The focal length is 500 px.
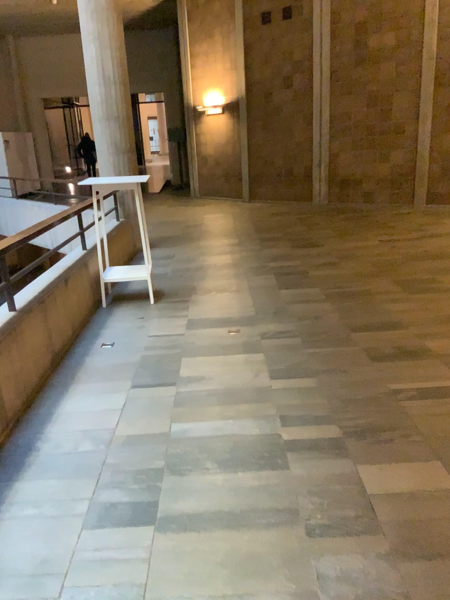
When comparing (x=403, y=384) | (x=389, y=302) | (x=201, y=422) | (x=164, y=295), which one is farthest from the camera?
(x=164, y=295)

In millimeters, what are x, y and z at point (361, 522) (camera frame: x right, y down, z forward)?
(550, 920, 2008)

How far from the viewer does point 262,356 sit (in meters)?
3.57

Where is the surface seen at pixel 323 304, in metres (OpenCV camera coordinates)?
(0.90, 0.10, 4.52)

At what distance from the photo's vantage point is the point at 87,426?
279 centimetres

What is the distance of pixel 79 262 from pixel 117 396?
1.62m

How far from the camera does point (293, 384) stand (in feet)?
10.3

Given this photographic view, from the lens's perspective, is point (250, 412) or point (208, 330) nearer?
point (250, 412)

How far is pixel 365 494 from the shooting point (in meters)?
2.16

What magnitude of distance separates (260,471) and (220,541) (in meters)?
0.46

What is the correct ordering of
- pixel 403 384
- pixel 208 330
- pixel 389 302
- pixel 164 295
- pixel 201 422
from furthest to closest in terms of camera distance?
1. pixel 164 295
2. pixel 389 302
3. pixel 208 330
4. pixel 403 384
5. pixel 201 422

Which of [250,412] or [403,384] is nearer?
[250,412]

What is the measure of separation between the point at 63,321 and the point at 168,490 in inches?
79.2

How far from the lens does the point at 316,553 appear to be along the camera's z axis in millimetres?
1875

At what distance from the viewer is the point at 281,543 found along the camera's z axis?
1.93m

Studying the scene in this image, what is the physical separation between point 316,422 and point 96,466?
117cm

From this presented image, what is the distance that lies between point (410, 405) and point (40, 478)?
1.99 metres

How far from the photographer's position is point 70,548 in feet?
6.43

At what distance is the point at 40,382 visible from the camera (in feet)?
10.8

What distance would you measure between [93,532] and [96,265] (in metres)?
3.03

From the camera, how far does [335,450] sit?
8.13ft

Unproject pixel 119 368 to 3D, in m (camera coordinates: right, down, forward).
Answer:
(-0.73, 0.52, 3.51)
